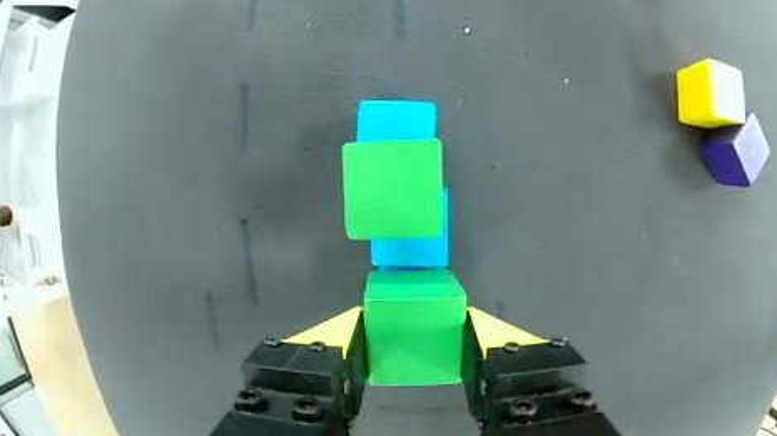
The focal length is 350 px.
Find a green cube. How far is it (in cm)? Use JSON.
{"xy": [391, 179], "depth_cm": 10.4}
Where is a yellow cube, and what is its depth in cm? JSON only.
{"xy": [710, 101], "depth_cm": 12.4}
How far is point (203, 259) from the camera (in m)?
0.173
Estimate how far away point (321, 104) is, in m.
0.166
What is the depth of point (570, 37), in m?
0.157
